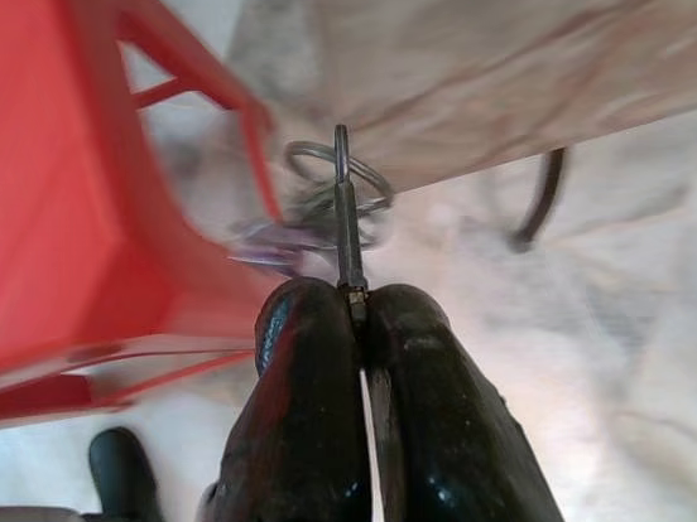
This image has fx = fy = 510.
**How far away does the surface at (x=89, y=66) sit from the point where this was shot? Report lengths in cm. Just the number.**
27.7

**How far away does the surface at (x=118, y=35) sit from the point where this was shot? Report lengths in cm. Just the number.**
33.9

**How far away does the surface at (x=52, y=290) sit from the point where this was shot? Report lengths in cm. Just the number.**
23.9

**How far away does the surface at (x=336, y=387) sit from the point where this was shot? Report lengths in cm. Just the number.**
6.4

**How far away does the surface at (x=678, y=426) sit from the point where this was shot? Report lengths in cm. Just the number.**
59.4

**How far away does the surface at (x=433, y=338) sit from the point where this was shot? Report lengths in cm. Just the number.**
7.3

